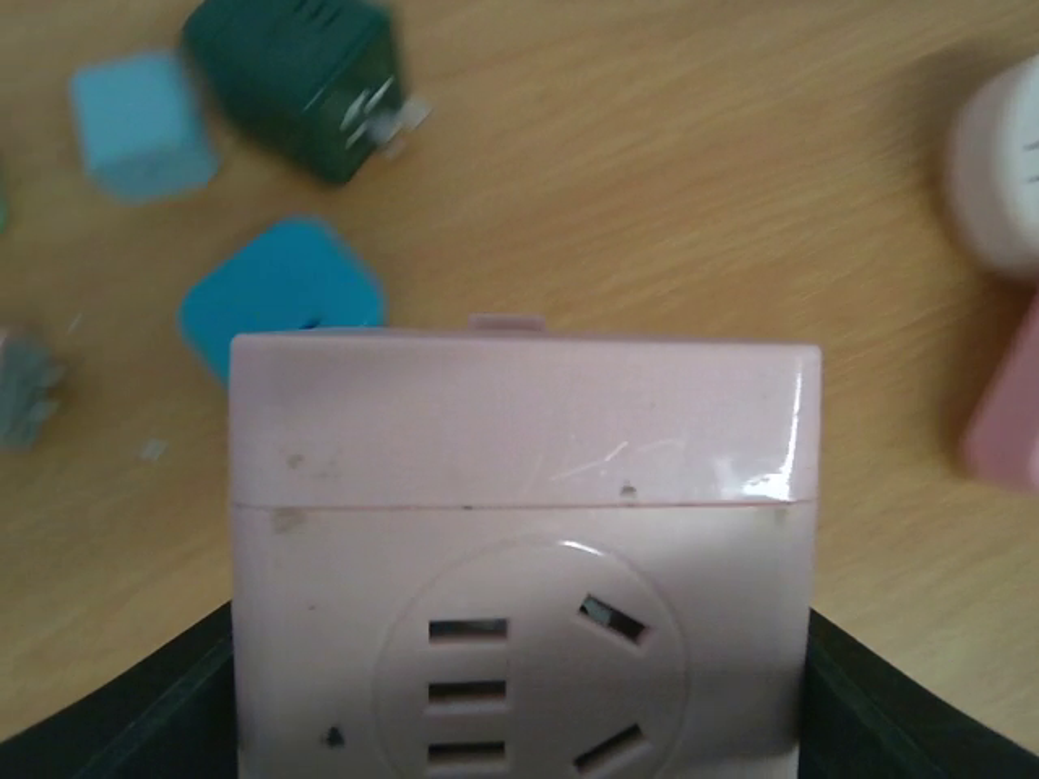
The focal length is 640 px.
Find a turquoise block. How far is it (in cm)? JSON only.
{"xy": [294, 279], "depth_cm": 23.8}
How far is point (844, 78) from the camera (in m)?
0.30
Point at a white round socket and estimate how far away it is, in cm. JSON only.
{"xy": [536, 661], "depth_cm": 6.3}
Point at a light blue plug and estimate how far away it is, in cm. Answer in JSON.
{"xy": [146, 146], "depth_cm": 23.6}
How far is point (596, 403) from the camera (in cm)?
6.0
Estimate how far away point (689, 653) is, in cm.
6.4
